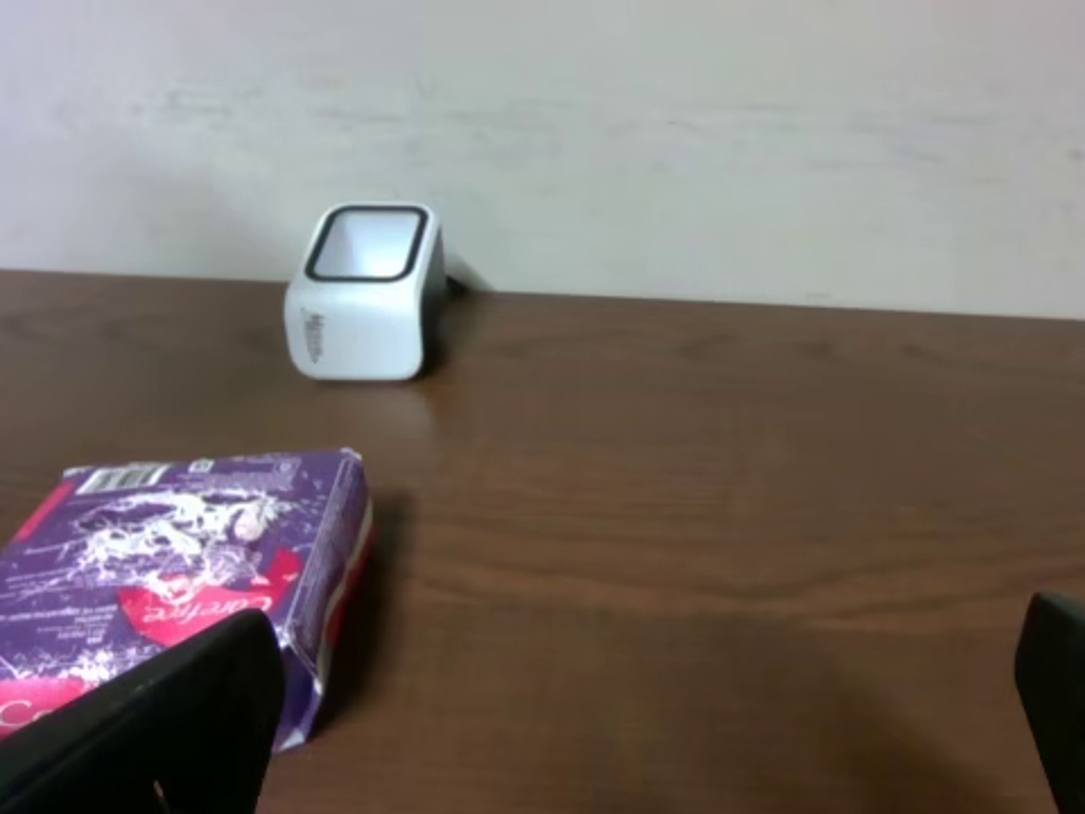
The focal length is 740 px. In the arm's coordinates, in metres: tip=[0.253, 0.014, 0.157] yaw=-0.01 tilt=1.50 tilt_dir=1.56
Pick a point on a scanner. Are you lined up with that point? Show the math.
Scanner: at (367, 295)
Going straight down, the gripper lands: below the image
Gap right in the image ~ -0.171 m
Gap up in the image ~ 0.371 m
Image right, in the arm's axes = (cos(yaw), sin(yaw)) = (cos(-0.01), sin(-0.01)) = (1.000, -0.010)
Image up, in the arm's axes = (-sin(yaw), cos(yaw)) = (0.010, 1.000)
Move = gap right * image right + gap up * image up = -0.171 * (1.000, -0.010) + 0.371 * (0.010, 1.000) = (-0.167, 0.373) m
Goal = tip + move = (0.253, 0.014) + (-0.167, 0.373) = (0.086, 0.387) m
Length of the move = sqrt((-0.167)**2 + 0.373**2) = 0.409 m
Lined up (within 0.02 m)? 0.409 >= 0.02, so no
